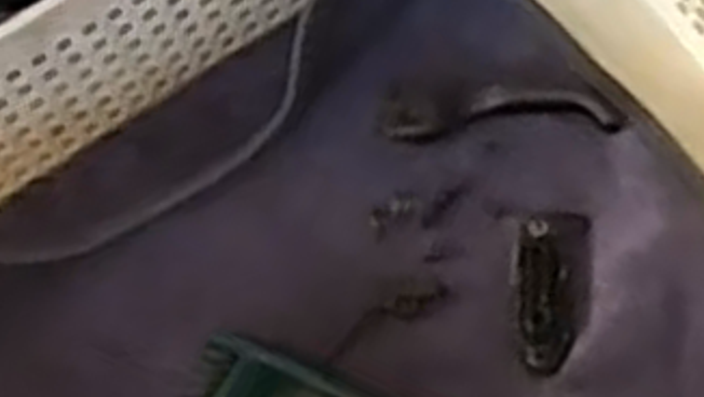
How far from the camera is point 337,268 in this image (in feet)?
1.80

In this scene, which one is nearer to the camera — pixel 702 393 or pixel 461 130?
pixel 702 393

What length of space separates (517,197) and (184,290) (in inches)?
4.91

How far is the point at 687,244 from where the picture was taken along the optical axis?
19.99 inches

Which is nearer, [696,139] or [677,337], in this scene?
[677,337]

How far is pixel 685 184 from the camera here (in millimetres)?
525

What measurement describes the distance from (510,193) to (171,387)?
13.6 cm

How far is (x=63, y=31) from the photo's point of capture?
53.1 cm

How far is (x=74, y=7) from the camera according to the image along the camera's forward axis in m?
0.53

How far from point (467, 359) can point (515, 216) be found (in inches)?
2.08

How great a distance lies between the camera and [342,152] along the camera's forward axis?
57.0 centimetres

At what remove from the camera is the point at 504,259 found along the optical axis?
21.53 inches

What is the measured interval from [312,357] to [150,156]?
0.10m

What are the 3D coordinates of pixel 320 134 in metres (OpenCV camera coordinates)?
(-0.011, -0.023, 0.572)

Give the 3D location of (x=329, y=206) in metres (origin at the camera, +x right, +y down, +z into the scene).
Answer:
(-0.008, 0.003, 0.568)

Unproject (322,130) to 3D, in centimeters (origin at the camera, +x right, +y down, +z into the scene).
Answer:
(-1.1, -2.5, 57.1)

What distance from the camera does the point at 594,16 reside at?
578mm

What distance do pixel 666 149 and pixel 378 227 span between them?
0.11 meters

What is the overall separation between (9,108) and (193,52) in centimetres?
7.0

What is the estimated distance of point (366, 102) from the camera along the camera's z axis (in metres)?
0.57
